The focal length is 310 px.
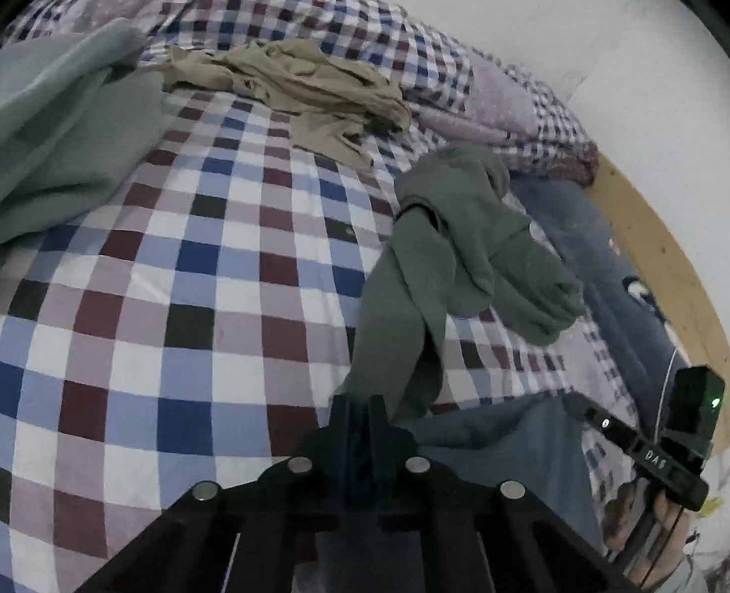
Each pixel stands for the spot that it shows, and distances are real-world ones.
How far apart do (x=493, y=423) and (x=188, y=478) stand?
17.1 cm

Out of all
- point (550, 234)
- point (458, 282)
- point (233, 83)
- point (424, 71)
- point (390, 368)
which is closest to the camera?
point (390, 368)

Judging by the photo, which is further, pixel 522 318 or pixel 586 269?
pixel 586 269

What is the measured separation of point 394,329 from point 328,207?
0.405 ft

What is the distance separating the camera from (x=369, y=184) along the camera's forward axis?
0.29 meters

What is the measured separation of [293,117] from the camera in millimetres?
318

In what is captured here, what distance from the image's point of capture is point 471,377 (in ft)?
0.70

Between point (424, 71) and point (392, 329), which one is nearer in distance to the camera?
point (392, 329)

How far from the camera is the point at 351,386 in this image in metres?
0.14

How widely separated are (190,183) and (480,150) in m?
0.26

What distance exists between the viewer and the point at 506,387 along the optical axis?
23.4 centimetres

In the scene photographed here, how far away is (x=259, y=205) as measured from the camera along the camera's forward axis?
20.5 cm

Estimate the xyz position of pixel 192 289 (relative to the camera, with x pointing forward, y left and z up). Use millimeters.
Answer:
(142, 89, 5)

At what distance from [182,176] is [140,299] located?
11.3 centimetres

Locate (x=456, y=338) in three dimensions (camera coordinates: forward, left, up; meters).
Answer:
(0.227, -0.070, -0.031)

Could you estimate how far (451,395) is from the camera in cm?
19.0

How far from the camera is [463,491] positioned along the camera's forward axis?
0.06 metres

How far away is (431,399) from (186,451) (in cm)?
13.4

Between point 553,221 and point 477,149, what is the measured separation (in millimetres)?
661

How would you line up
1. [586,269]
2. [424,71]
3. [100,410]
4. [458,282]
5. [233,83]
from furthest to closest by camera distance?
[586,269] > [424,71] > [233,83] > [458,282] > [100,410]

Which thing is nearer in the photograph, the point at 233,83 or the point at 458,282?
the point at 458,282

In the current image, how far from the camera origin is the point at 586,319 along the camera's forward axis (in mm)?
579

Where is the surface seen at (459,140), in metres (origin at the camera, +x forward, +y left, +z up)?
(0.653, -0.230, 0.382)
